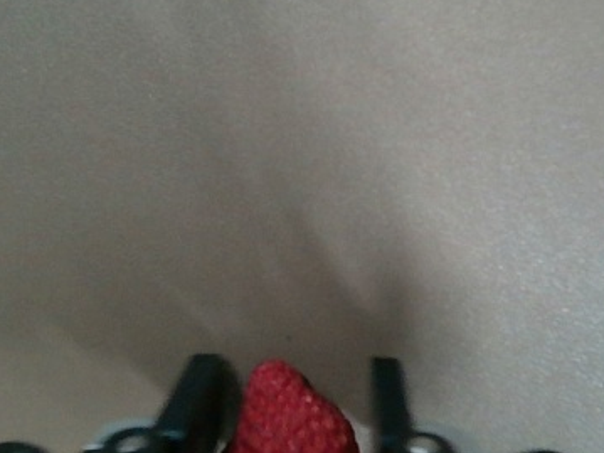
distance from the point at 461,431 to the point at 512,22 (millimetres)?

The distance is about 96 mm.

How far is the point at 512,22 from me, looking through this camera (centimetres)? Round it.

I'd say 14 cm.

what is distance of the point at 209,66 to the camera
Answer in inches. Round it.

It's about 6 in away.

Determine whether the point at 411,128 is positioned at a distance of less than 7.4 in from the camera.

yes

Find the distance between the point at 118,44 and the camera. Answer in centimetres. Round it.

Maybe 15 cm.

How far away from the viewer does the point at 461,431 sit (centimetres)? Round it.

16 cm.

